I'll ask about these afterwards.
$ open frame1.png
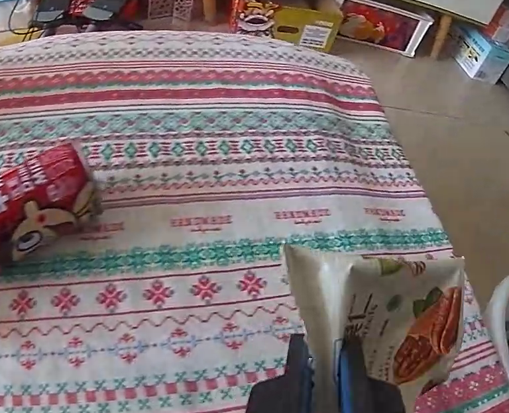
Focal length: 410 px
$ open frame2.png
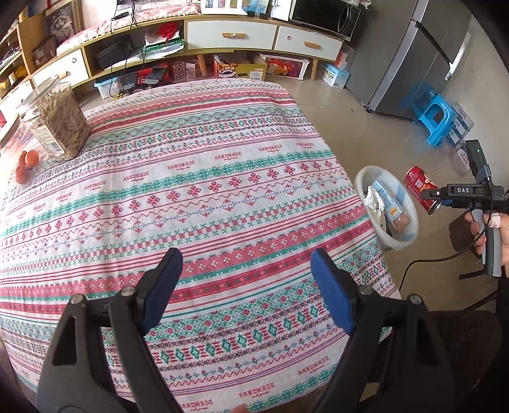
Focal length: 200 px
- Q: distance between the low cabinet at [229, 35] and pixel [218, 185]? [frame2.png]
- 94.8 centimetres
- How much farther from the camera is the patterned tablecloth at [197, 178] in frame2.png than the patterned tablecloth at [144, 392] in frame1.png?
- 7.1 centimetres
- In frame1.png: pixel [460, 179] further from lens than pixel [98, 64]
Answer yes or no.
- yes
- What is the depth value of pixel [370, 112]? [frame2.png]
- 108.9 centimetres
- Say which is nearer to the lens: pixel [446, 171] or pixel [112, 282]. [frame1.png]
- pixel [112, 282]
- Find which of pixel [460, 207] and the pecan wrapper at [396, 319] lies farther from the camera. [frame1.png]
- pixel [460, 207]
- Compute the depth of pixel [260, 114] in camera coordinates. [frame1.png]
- 34.1 centimetres
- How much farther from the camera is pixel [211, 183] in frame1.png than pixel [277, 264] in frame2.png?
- 6.8 centimetres
